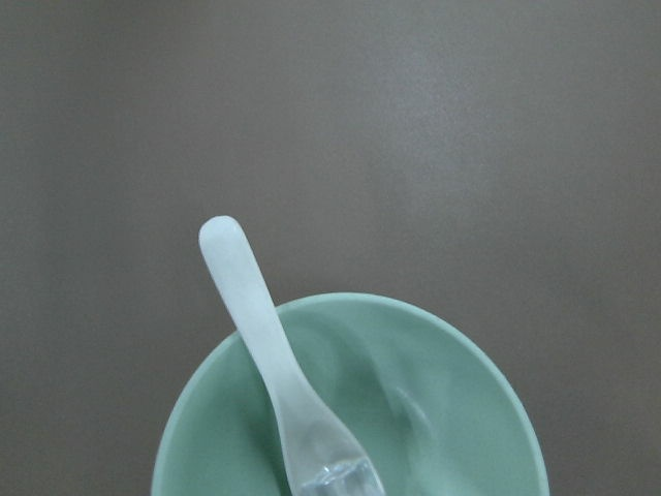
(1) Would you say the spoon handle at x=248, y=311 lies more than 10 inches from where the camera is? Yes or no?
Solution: No
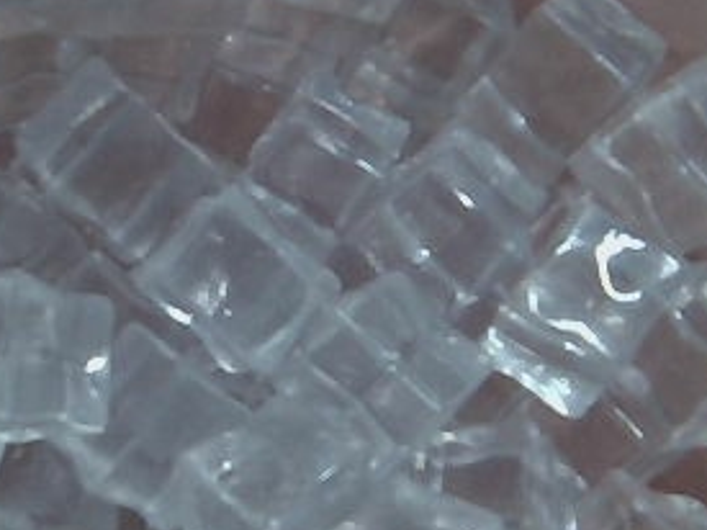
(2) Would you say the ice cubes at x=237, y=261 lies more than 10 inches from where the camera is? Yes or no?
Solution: No
